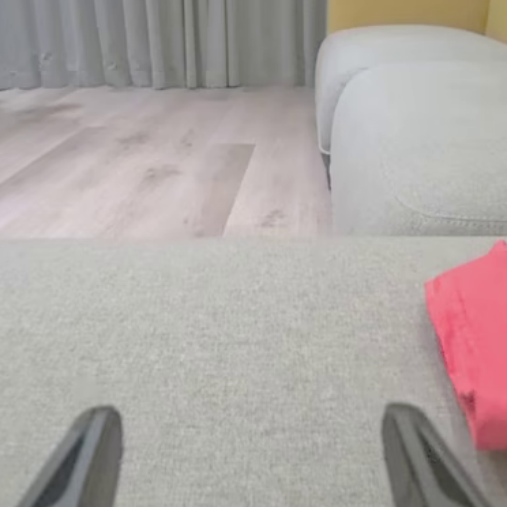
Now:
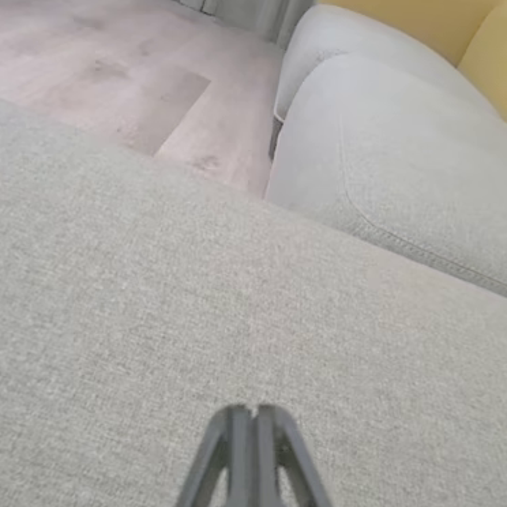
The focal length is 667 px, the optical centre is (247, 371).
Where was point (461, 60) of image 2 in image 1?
[485, 26]
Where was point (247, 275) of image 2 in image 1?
[294, 310]
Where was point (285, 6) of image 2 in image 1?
[301, 49]
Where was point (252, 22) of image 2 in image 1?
[277, 76]
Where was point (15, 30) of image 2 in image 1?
[73, 171]
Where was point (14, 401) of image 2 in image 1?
hidden
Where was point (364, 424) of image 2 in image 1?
[435, 408]
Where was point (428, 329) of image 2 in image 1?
hidden
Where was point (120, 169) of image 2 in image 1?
[164, 259]
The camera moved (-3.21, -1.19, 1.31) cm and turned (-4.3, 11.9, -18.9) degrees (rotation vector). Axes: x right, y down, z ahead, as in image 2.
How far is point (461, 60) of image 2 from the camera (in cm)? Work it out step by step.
Match in image 1: (485, 26)
Lens distortion: too large to triangulate
Depth by eye: about 258.4 cm
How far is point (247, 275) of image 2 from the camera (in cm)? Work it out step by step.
Match in image 1: (294, 310)
Lens distortion: small
Without the rotation = (294, 310) rotated by (4.3, -11.9, 18.9) degrees = (183, 255)
Parallax in x = 183 - 247 = -64 px
Pixels from centre = 183 - 247 = -64 px
Depth = (focal length * move right - pixels from centre * move ahead) / parallax = (667 * (-3.21) - (-64) * 1.31) / (-64) = (-2141.07 - (-83.84)) / (-64) = -2057.23 / (-64) = 32.1 cm
